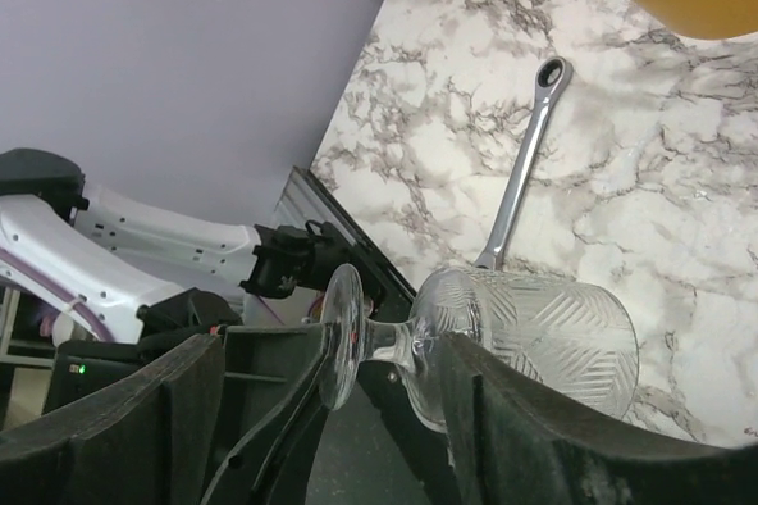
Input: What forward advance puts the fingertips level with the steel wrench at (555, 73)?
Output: Projected onto the approach axis, the distance from the fingertips to the steel wrench at (555, 73) comes to 14.1in.
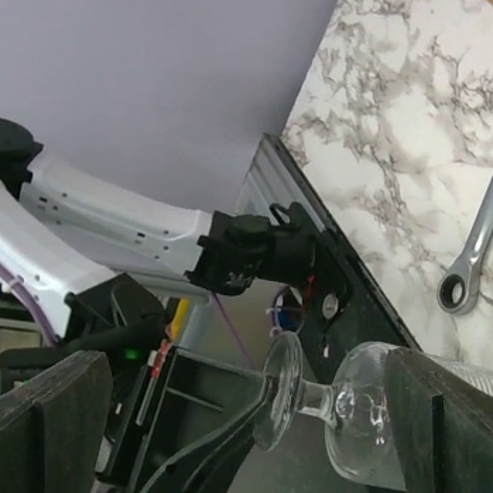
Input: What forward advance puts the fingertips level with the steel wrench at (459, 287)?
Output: Projected onto the approach axis, the distance from the fingertips to the steel wrench at (459, 287) comes to 8.4in.
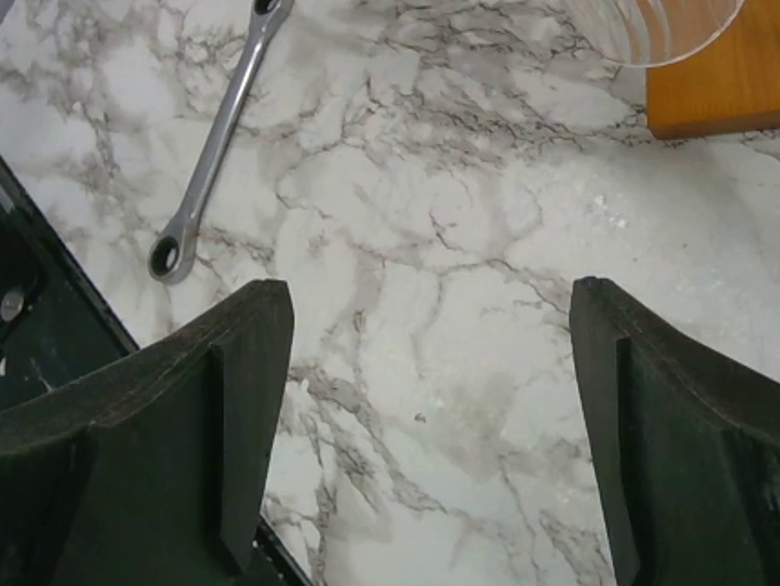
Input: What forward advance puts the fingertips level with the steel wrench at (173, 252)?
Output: Projected onto the approach axis, the distance from the fingertips to the steel wrench at (173, 252) comes to 8.8in.
